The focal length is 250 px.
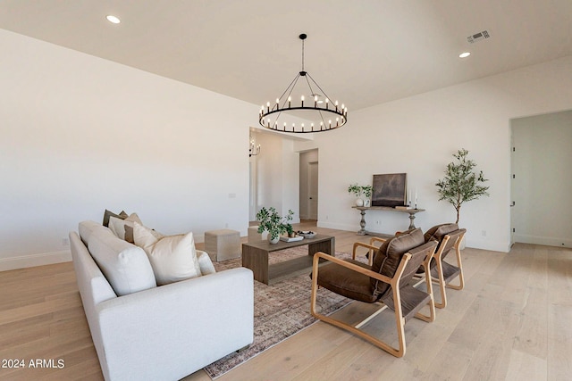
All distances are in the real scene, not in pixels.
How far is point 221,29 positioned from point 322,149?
5.07m

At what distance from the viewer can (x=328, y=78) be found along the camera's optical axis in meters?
4.95

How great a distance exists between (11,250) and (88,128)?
2.11 m

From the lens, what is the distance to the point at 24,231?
12.3ft

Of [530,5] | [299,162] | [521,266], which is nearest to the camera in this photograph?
[530,5]

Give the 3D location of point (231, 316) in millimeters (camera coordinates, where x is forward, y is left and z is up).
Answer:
(1730, 370, -861)

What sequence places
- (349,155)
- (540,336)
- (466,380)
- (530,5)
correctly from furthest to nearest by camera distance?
(349,155), (530,5), (540,336), (466,380)

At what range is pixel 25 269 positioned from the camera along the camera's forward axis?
12.2ft

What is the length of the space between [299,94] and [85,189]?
14.9ft

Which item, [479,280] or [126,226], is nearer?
[126,226]

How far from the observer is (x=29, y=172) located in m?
3.76

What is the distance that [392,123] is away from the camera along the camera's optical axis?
6.39m

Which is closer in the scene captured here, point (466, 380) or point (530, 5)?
point (466, 380)

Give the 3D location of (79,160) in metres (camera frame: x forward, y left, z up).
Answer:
(4.16, 3.39, 0.50)

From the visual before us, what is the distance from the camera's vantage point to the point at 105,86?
4.37 meters

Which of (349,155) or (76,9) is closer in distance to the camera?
(76,9)

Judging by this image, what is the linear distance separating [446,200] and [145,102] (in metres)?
6.52

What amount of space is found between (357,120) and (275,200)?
3.67 meters

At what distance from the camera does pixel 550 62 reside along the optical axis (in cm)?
440

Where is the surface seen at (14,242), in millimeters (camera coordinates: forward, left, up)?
(3699, 3964, -757)

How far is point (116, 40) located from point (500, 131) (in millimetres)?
6858

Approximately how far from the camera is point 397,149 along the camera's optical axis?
633 centimetres

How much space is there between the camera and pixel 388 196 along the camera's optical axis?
6.36 metres
